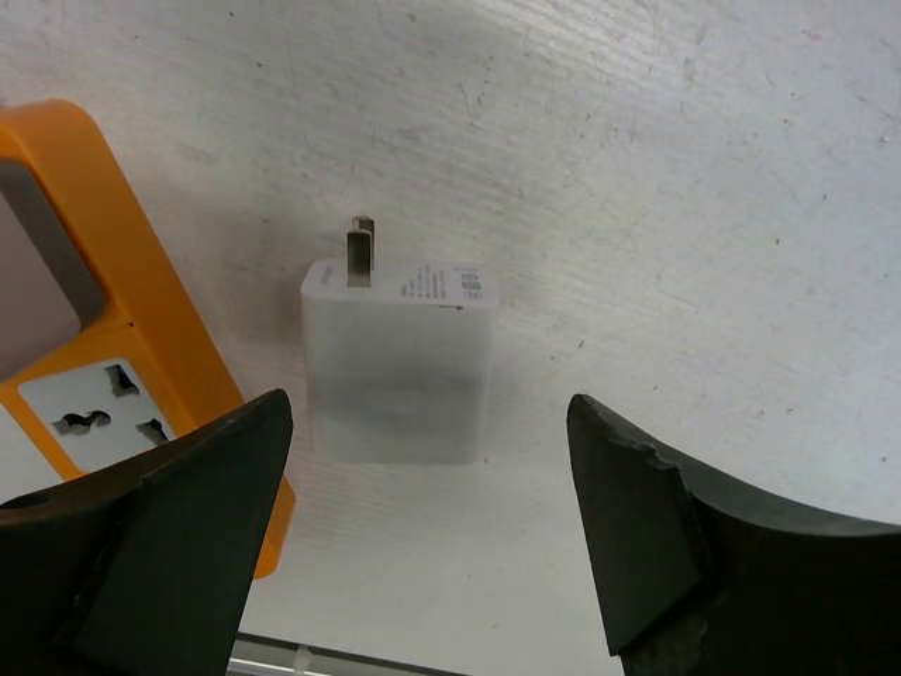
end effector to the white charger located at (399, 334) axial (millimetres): 15
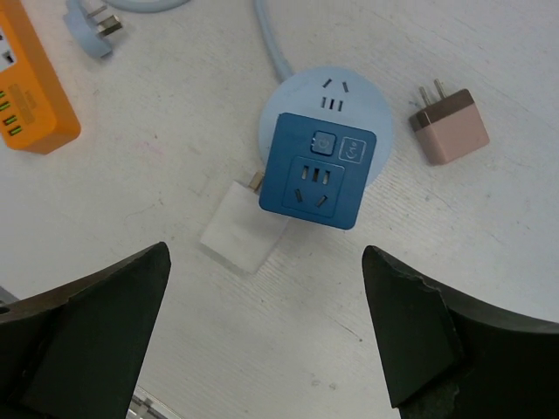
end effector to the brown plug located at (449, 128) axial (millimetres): 125
